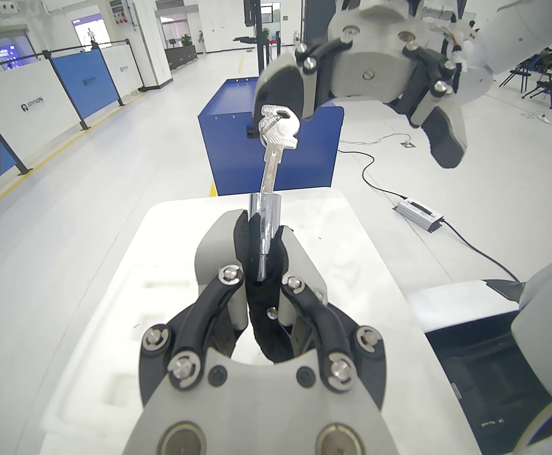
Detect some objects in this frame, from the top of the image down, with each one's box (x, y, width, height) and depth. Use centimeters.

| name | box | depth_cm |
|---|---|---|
| green potted plant | [180, 34, 12, 13] | 558.1 |
| white partition panel | [101, 44, 42, 53] | 427.0 |
| blue partition panel | [53, 50, 66, 68] | 334.1 |
| blue partition panel | [198, 77, 146, 119] | 65.7 |
| silver power adapter | [394, 198, 50, 34] | 129.4 |

